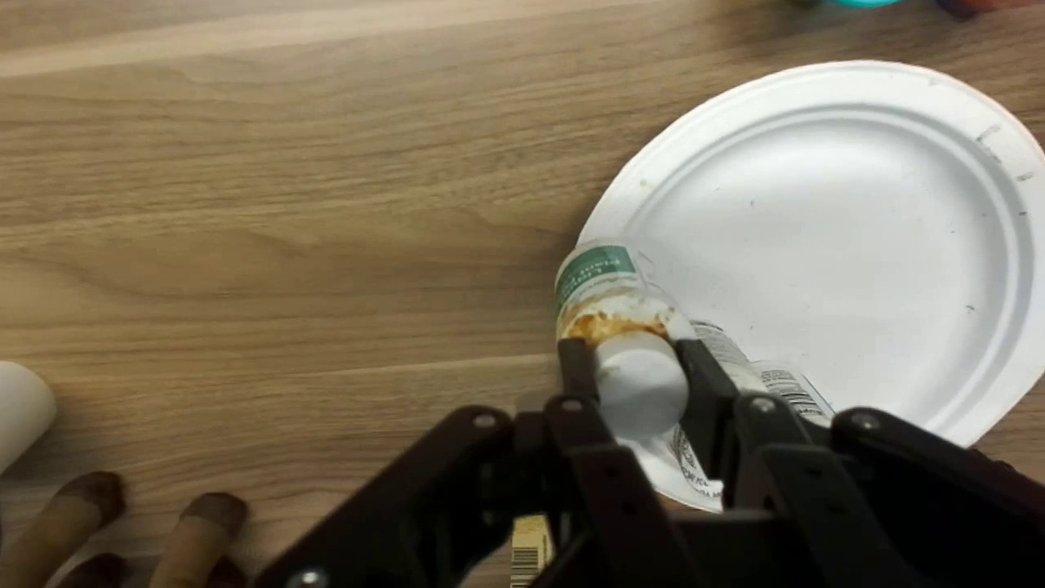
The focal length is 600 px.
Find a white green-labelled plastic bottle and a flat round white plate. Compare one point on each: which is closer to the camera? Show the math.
White green-labelled plastic bottle: at (610, 296), depth ≈ 18.0 cm
Flat round white plate: at (849, 224), depth ≈ 26.9 cm
Depths: 18.0 < 26.9
Closer to the camera: white green-labelled plastic bottle
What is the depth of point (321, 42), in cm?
24.8
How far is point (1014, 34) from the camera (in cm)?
24.1
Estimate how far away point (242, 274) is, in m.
0.28
